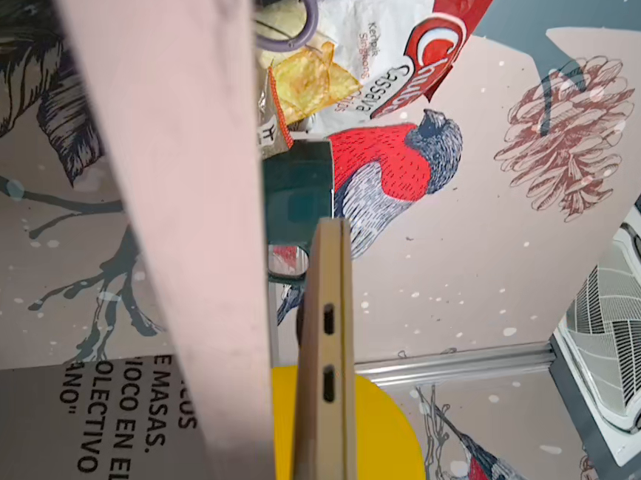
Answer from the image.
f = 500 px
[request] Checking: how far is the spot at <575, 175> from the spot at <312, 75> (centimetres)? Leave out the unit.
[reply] 45.0
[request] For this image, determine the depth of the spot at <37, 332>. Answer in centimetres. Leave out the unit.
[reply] 74.9
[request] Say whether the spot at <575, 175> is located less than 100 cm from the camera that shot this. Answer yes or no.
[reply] Yes
